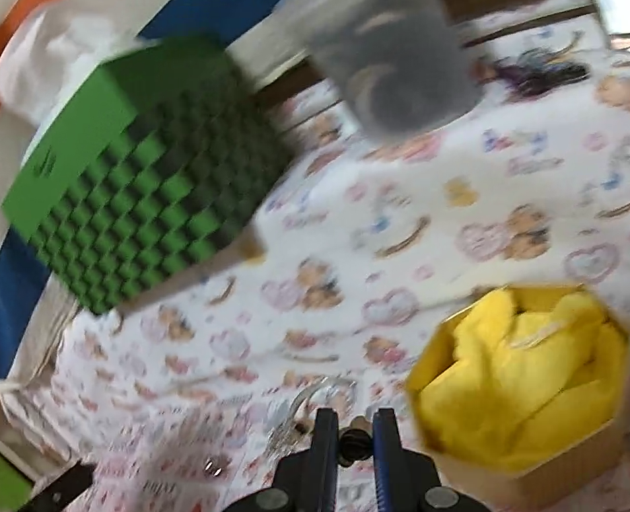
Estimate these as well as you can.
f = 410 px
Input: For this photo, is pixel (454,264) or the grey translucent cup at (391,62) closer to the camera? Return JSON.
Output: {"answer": "grey translucent cup at (391,62)"}
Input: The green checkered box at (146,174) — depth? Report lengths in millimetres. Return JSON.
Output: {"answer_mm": 211}
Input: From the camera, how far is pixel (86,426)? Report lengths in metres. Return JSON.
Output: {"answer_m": 0.505}
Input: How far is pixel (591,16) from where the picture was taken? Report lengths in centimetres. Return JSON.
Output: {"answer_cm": 20.4}
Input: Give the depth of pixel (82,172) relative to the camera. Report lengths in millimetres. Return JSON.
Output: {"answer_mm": 218}
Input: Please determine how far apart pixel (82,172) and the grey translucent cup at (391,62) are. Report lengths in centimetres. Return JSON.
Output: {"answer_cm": 18.8}
